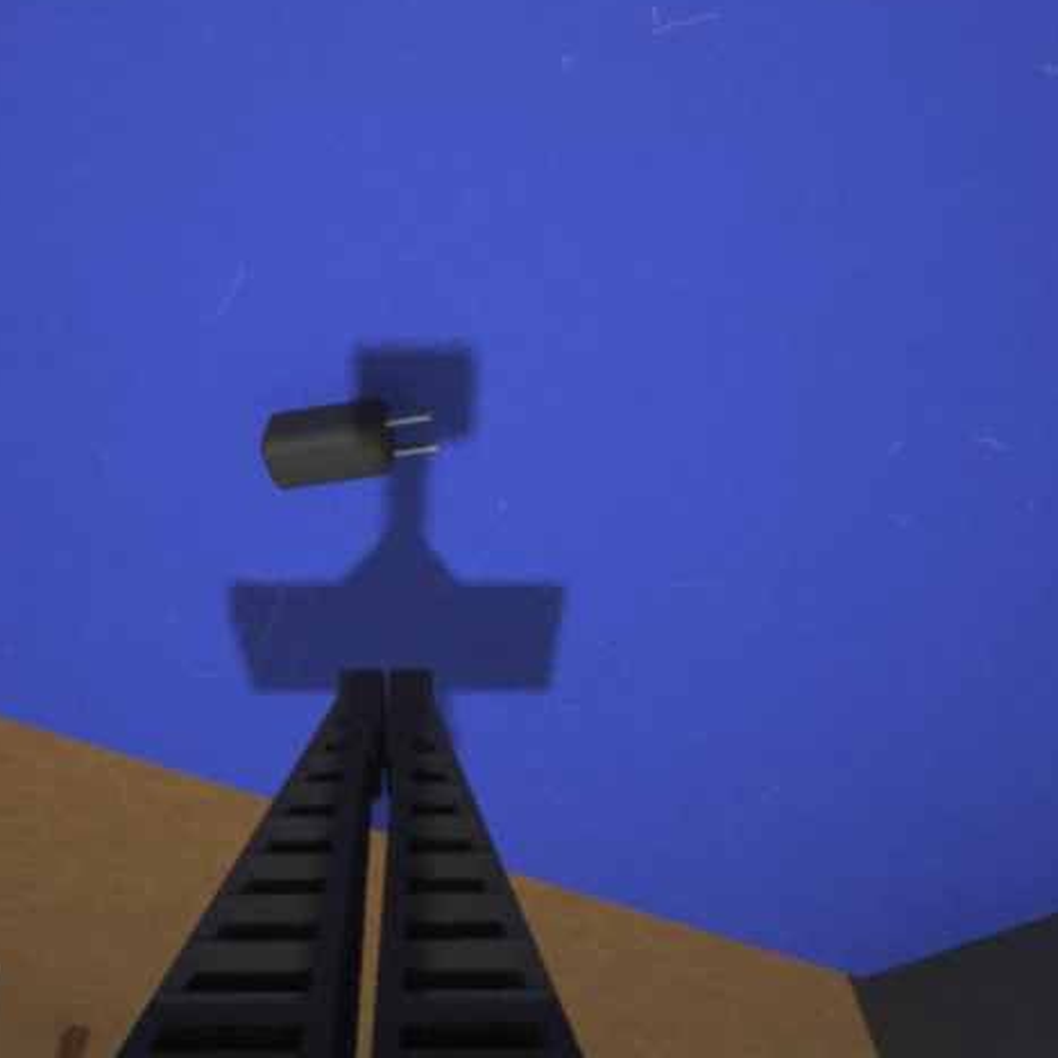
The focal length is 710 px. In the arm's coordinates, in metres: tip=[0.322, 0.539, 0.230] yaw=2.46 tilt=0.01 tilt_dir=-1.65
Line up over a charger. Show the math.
Charger: at (338, 442)
Where the gripper would land: (415, 346)
Gap right in the image ≈ -0.025 m
Gap up in the image ≈ -0.023 m
Image right, in the arm's axes = (cos(yaw), sin(yaw)) = (cos(2.46), sin(2.46)) = (-0.777, 0.630)
Image up, in the arm's axes = (-sin(yaw), cos(yaw)) = (-0.630, -0.777)
Move = gap right × image right + gap up × image up = -0.025 × (-0.777, 0.630) + (-0.023) × (-0.630, -0.777) = (0.034, 0.002) m
Target = tip + move = (0.322, 0.539) + (0.034, 0.002) = (0.356, 0.541) m
Distance to move = √(0.034² + 0.002²) = 0.034 m
Lined up before the move (within 0.02 m)? 0.034 ≥ 0.02, so no
